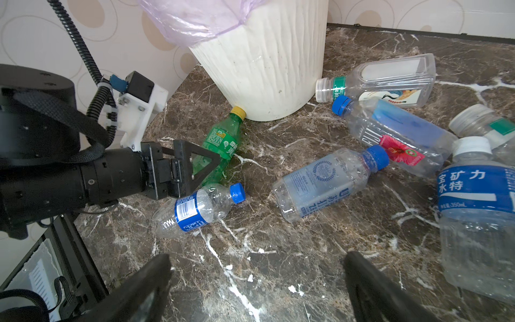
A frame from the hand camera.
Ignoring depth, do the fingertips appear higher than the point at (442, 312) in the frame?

Yes

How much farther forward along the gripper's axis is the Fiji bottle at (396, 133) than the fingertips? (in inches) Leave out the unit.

6.5

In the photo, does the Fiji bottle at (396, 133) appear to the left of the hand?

No

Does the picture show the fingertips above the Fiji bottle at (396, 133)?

No

